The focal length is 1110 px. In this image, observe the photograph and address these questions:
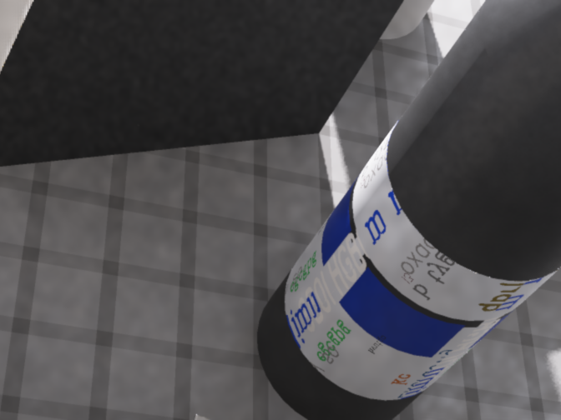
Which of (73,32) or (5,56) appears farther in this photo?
(73,32)

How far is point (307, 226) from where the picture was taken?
604 mm

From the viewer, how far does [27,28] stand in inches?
18.60

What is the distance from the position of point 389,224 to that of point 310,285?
7.5cm

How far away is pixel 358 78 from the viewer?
680 mm

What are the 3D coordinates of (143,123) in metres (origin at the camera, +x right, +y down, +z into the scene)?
(-0.070, -0.044, 0.569)

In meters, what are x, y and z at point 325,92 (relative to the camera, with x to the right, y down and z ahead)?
(0.024, -0.064, 0.607)

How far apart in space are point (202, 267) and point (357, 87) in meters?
0.174

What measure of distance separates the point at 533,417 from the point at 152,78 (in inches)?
10.54

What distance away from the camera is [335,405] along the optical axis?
20.55 inches

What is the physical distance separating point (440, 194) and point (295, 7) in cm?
16.2

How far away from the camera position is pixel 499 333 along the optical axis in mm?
611

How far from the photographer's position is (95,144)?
570 mm

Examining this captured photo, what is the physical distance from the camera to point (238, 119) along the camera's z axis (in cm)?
59.9

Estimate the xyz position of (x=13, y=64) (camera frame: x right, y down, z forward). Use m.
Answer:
(-0.118, -0.064, 0.490)

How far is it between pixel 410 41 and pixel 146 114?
22.5cm

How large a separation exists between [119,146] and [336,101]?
0.125 m

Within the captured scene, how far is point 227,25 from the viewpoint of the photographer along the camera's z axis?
521 mm

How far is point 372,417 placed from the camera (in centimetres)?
53.1
